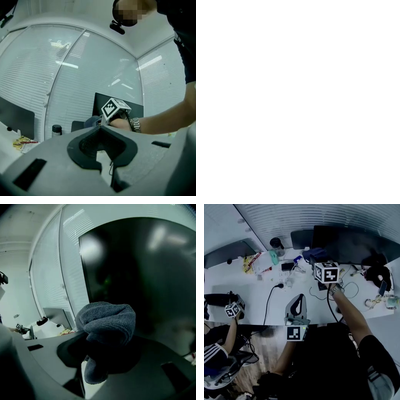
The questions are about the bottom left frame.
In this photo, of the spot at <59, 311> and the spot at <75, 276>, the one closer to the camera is the spot at <75, 276>.
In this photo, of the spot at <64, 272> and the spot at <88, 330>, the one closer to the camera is the spot at <88, 330>.
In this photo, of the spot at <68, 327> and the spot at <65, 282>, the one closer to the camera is the spot at <65, 282>.
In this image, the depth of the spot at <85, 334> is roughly 3 inches.
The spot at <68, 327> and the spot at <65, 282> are 17 inches apart.
